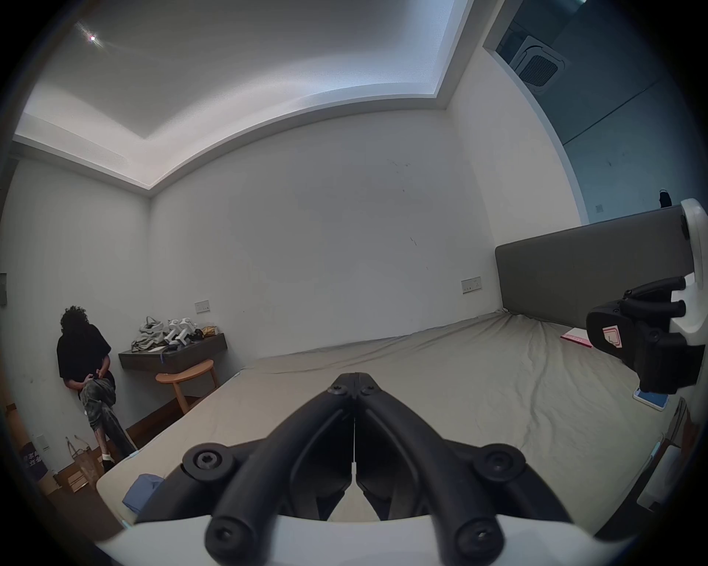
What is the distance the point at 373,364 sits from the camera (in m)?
1.07

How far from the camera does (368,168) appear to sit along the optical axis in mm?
1449

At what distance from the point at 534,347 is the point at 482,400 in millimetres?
454

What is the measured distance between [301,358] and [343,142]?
5.545ft

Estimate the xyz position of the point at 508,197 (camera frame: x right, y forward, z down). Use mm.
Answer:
(1069, 1121, -603)

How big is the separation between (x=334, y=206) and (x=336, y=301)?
0.70 meters

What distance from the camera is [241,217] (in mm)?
1489

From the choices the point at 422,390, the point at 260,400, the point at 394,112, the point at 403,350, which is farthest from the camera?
the point at 394,112

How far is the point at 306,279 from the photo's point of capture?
148.0 centimetres

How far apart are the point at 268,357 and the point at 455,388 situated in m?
1.33

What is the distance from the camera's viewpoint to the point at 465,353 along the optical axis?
924mm

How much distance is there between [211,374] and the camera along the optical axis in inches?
47.01

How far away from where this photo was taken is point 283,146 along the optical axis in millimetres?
1468

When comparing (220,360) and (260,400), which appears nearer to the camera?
(260,400)

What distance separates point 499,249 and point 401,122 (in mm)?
1330

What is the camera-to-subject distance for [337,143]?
1.45m

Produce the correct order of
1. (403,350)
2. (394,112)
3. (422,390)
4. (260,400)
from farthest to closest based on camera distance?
(394,112)
(403,350)
(260,400)
(422,390)

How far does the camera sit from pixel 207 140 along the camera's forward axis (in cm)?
139.8

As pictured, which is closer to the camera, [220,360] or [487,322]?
[487,322]

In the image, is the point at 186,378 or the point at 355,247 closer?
the point at 186,378

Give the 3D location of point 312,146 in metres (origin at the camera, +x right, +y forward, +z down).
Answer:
(-0.347, 1.460, -1.129)

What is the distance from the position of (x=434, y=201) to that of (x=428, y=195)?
59 mm

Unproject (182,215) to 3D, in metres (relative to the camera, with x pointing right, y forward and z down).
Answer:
(-1.661, 1.511, -0.664)
